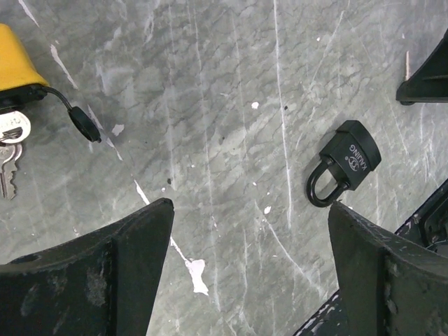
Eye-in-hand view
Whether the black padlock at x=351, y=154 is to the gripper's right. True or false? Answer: True.
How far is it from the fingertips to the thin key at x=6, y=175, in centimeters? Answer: 15.4cm.
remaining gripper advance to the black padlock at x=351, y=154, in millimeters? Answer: 117mm.
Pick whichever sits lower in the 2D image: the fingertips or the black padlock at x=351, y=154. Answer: The fingertips.
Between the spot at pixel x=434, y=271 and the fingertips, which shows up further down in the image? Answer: The spot at pixel x=434, y=271.
